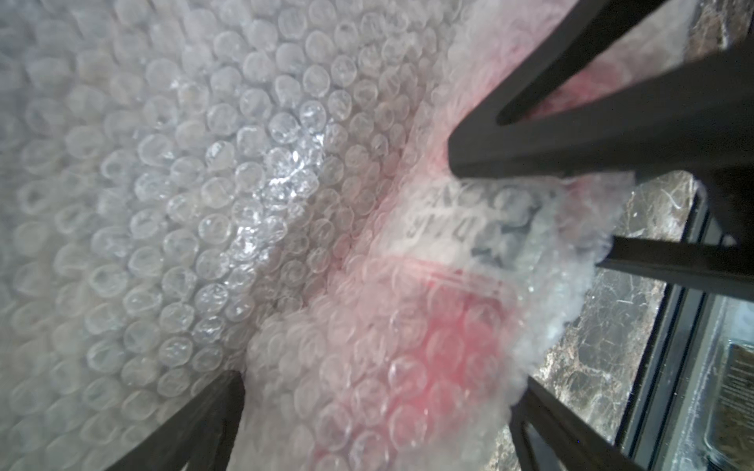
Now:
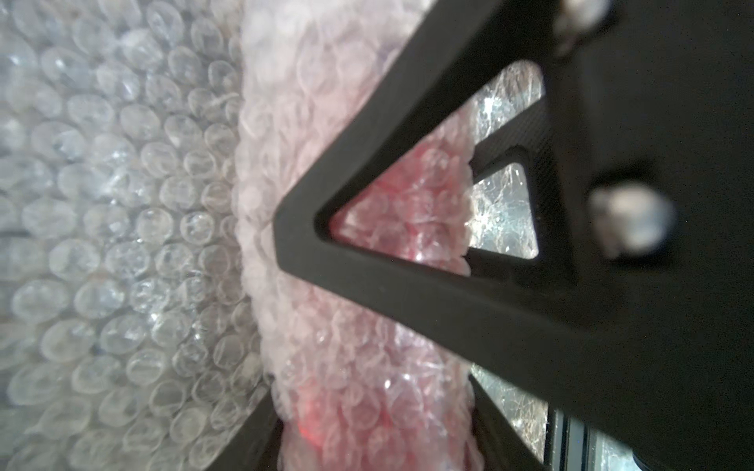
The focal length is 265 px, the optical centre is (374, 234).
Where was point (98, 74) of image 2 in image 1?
out of view
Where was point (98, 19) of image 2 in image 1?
out of view
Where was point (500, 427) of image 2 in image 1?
on the gripper
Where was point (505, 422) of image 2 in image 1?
on the gripper
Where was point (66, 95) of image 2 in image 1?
out of view
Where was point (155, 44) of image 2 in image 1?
out of view
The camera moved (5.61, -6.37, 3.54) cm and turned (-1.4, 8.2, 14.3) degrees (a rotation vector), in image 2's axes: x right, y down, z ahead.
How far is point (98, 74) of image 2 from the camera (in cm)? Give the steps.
Match in image 1: out of view, so can't triangulate
Depth ~ 7.6 cm
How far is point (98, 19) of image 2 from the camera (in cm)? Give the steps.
Match in image 1: out of view, so can't triangulate
Depth ~ 7.6 cm
